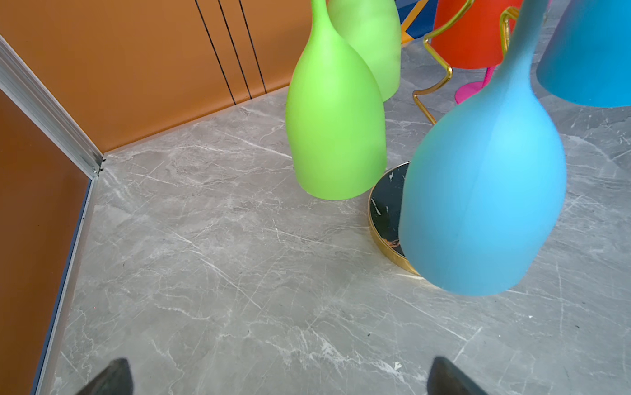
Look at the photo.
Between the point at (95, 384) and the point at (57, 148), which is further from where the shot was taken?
the point at (57, 148)
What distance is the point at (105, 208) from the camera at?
approx. 50.2 centimetres
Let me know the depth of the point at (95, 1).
approx. 46.5 centimetres
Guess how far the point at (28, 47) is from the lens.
approx. 47.2 centimetres
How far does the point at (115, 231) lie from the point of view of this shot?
approx. 46.7 centimetres
